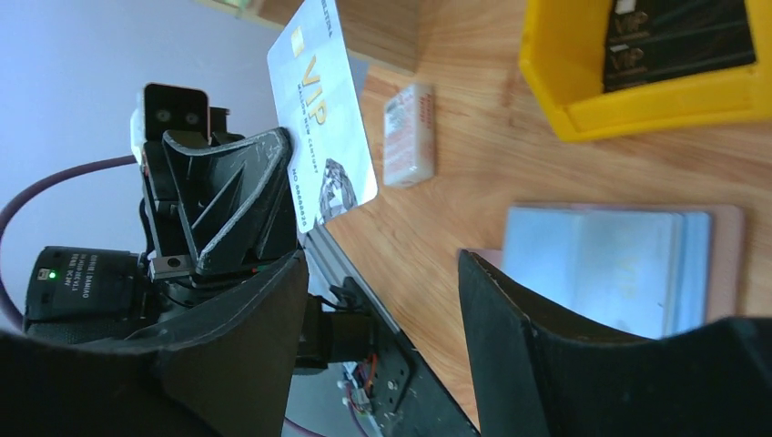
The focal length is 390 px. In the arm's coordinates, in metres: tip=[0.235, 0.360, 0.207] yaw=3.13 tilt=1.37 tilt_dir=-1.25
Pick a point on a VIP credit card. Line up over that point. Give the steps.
VIP credit card: at (333, 184)
Spot straight below the gripper: (629, 290)
Error right in the image ≈ 0.010 m (as if seen from straight overhead; perspective puts the point's pixel left of the landing spot)
Error up in the image ≈ 0.025 m
Image right, in the arm's axes = (cos(yaw), sin(yaw)) = (cos(3.13), sin(3.13)) = (-1.000, 0.012)
Image up, in the arm's axes = (-sin(yaw), cos(yaw)) = (-0.012, -1.000)
Move = error right × image right + error up × image up = 0.010 × (-1.000, 0.012) + 0.025 × (-0.012, -1.000) = (-0.010, -0.025) m
Goal = tip + move = (0.235, 0.360) + (-0.010, -0.025) = (0.225, 0.335) m
Distance to move = √((-0.010)² + (-0.025)²) = 0.027 m
Lined up already (within 0.02 m)? 0.027 ≥ 0.02, so no
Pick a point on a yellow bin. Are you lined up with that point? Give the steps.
Yellow bin: at (722, 96)
Spot straight below the gripper: (629, 290)
Error right in the image ≈ 0.076 m
Error up in the image ≈ 0.083 m
Image right, in the arm's axes = (cos(yaw), sin(yaw)) = (cos(3.13), sin(3.13)) = (-1.000, 0.012)
Image up, in the arm's axes = (-sin(yaw), cos(yaw)) = (-0.012, -1.000)
Move = error right × image right + error up × image up = 0.076 × (-1.000, 0.012) + 0.083 × (-0.012, -1.000) = (-0.077, -0.082) m
Goal = tip + move = (0.235, 0.360) + (-0.077, -0.082) = (0.158, 0.278) m
Distance to move = √((-0.077)² + (-0.082)²) = 0.112 m
Lined up (within 0.02 m)? 0.112 ≥ 0.02, so no
